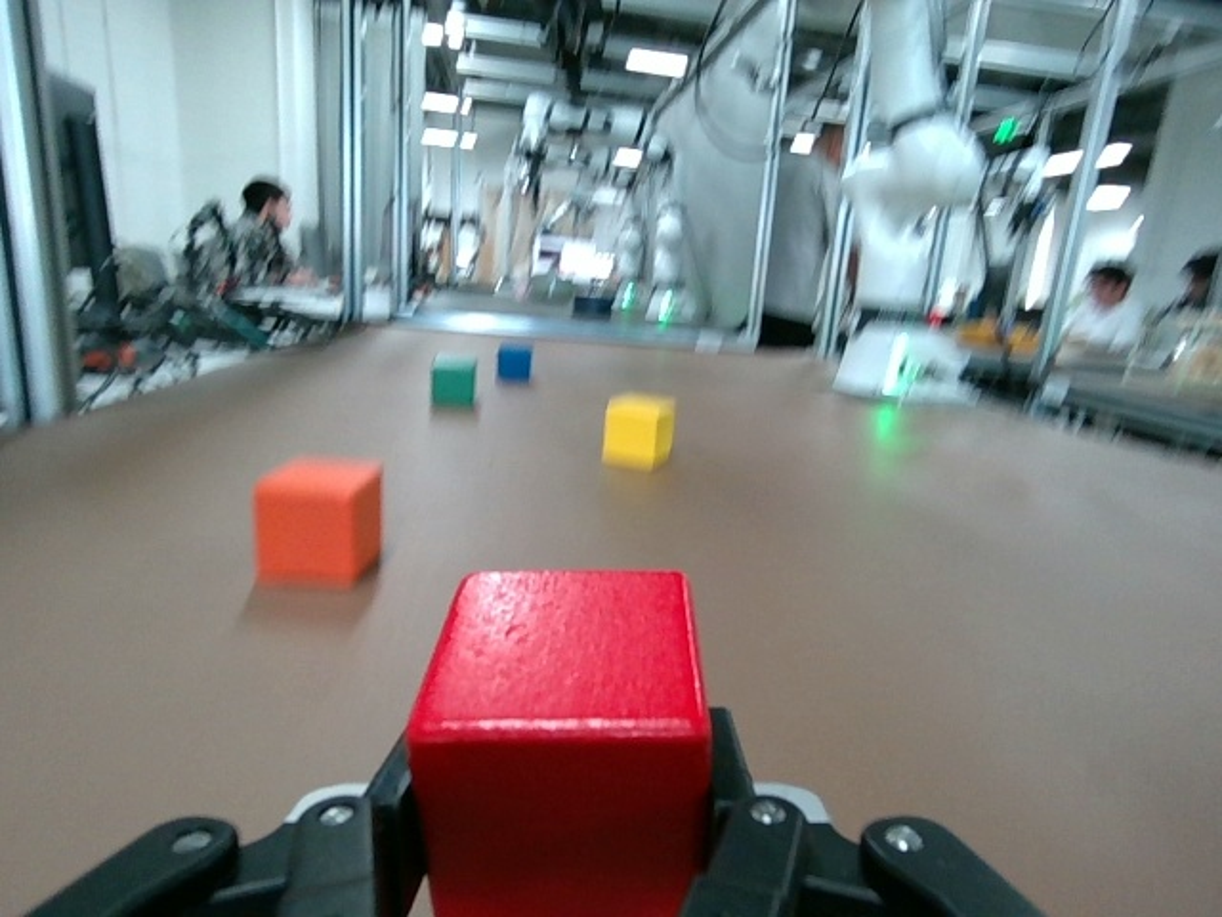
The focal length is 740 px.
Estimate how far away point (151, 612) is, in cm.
32.5
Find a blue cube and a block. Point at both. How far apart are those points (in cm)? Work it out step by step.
Blue cube: pixel (516, 354), depth ≈ 107.1 cm
Block: pixel (562, 744), depth ≈ 11.8 cm
Difference across the image ≈ 24.7 cm
Depth difference = 107.1 - 11.8 = 95.3 cm
Total distance = √(difference across the image² + depth difference²) = √(24.7² + 95.3²) = 98.4 cm
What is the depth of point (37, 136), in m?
0.555
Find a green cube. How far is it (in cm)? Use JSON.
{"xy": [451, 367], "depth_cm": 84.7}
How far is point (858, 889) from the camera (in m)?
0.103
